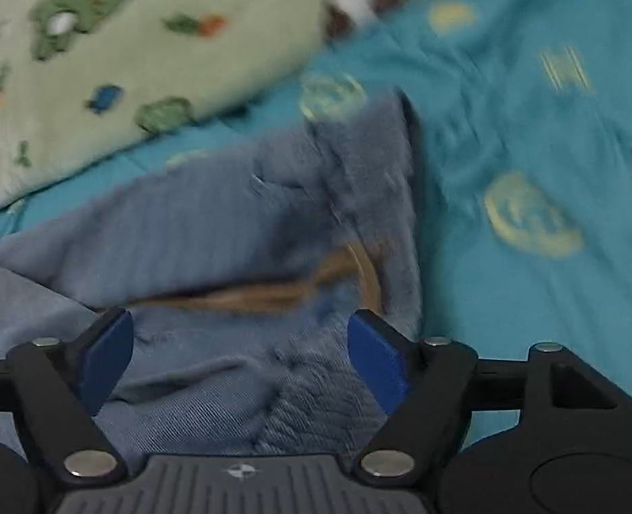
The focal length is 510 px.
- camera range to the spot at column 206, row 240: 351 millimeters.
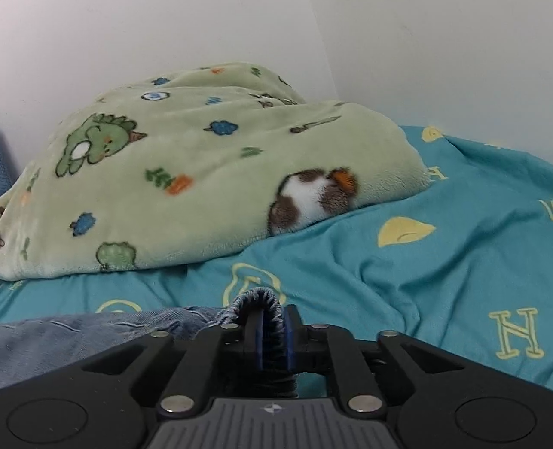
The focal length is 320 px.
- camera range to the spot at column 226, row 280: 326 millimeters.
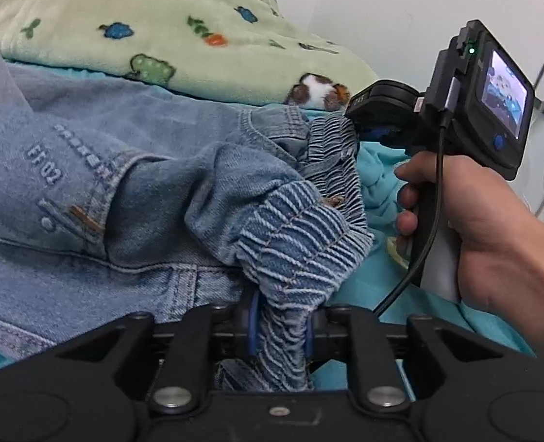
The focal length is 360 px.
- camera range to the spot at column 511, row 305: 184 millimeters.
